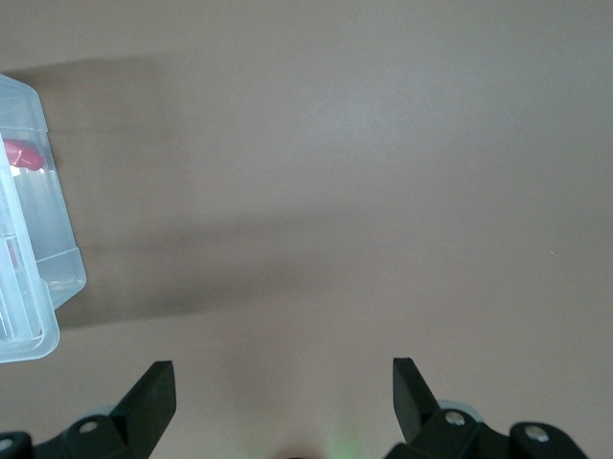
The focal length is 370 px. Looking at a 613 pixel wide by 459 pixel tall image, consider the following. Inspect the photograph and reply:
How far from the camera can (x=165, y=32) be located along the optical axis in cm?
55.4

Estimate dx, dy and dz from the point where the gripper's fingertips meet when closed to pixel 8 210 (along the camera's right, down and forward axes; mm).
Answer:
(-326, -82, 247)

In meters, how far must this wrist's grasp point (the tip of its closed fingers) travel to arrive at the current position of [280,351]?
0.506

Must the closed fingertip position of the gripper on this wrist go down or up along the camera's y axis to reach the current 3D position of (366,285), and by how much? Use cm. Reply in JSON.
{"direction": "down", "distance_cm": 3.1}

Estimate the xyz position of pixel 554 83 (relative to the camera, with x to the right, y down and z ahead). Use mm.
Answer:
(372, -224, 557)

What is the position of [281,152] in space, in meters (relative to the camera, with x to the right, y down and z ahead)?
(-0.044, -0.123, 0.583)

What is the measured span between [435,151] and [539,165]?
16.8 centimetres

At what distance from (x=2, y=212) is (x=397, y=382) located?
0.467 metres

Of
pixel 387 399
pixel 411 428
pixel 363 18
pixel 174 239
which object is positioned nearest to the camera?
pixel 411 428

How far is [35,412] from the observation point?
67.5cm

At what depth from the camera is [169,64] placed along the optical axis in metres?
0.562

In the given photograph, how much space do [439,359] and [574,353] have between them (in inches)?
9.22

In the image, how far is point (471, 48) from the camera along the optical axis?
1.805 feet

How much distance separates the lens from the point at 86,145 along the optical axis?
0.586m

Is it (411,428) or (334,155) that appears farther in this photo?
(334,155)

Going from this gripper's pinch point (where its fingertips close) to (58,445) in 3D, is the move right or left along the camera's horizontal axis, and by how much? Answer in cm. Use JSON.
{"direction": "left", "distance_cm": 5.9}

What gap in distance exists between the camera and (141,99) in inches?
22.53

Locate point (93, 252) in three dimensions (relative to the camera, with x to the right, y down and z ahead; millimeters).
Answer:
(-362, 37, 618)

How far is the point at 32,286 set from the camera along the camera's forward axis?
0.423 metres

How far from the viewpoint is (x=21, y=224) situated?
0.417 m

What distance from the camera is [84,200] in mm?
602

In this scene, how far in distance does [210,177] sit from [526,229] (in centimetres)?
51.9

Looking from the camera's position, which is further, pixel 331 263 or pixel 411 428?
pixel 331 263

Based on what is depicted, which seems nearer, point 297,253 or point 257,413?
point 297,253

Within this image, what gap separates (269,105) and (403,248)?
0.312 metres

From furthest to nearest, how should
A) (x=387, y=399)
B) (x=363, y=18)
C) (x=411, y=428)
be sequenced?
1. (x=387, y=399)
2. (x=363, y=18)
3. (x=411, y=428)

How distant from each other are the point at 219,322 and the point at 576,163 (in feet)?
2.084
